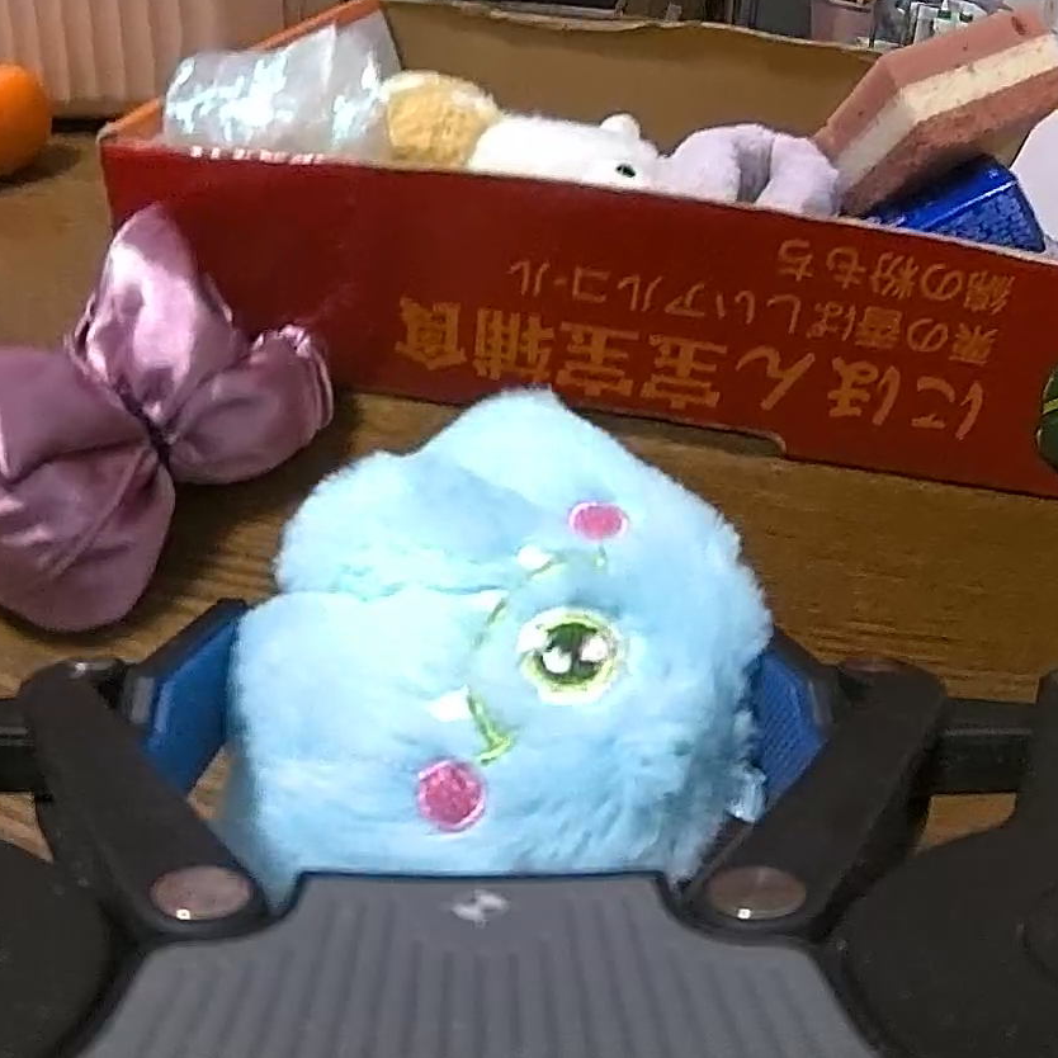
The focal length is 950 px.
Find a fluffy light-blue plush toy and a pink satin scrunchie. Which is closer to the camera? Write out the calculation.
Fluffy light-blue plush toy: at (513, 638), depth: about 11.0 cm
Pink satin scrunchie: at (39, 466), depth: about 17.0 cm
Depths: 11.0 < 17.0
Closer: fluffy light-blue plush toy
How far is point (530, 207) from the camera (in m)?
0.21
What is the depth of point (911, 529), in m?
0.22
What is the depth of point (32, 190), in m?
0.40
